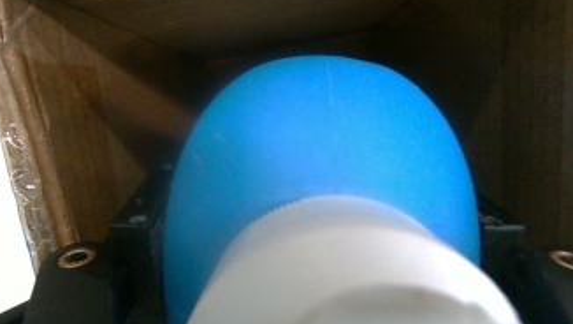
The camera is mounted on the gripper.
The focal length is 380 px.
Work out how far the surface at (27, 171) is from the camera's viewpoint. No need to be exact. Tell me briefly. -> Depth: 0.06 m.
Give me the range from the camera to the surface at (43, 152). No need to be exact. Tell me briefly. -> Somewhere near 0.06 m.
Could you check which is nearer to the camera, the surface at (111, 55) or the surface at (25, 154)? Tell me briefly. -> The surface at (25, 154), it seems.
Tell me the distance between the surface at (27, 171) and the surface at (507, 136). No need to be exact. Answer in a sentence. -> It comes to 0.10 m.
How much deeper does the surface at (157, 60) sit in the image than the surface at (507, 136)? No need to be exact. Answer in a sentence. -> My estimate is 0.03 m.
